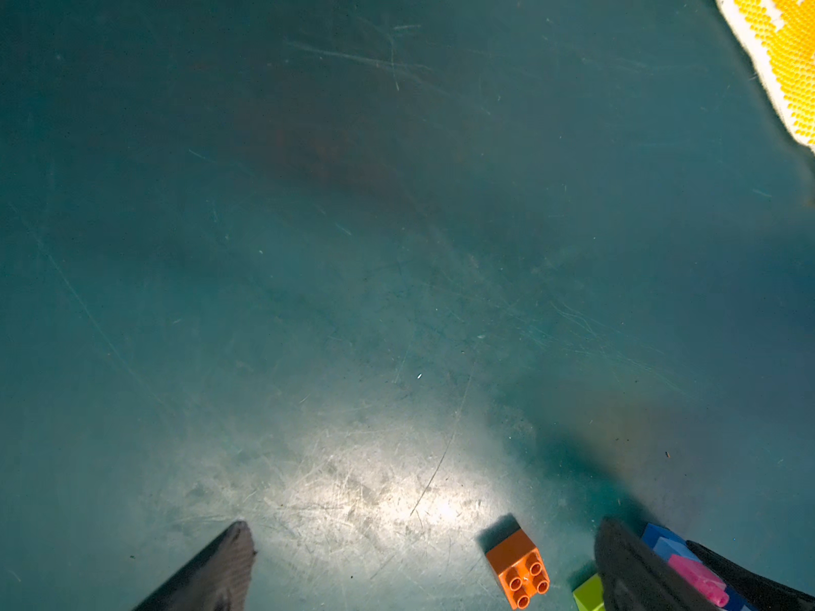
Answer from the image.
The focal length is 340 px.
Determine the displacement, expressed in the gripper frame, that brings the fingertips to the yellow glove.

right 27.2 cm, up 14.2 cm, forward 23.3 cm

